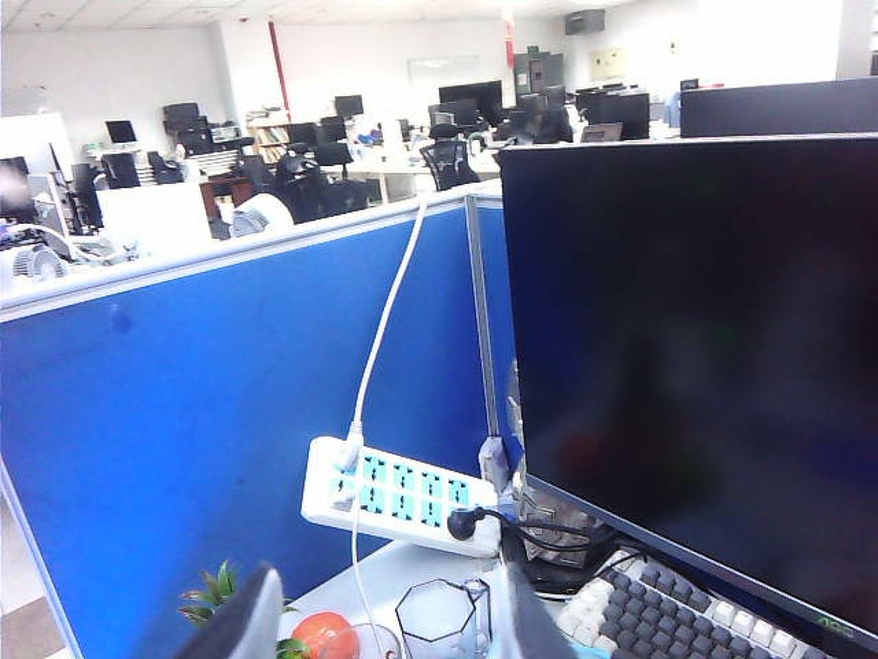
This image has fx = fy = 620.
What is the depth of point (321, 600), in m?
0.790
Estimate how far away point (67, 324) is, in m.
0.582
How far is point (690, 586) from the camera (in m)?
0.676
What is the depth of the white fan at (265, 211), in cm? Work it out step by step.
True span ≈ 21.8 cm
Edge pixels: (232, 218), (286, 208)
Span in pixels = √((286 − 232)² + (218 − 208)²) = 55 px
Depth = focal length × true span / span in pixels = 620 × 21.8 / 55 = 245.7 cm
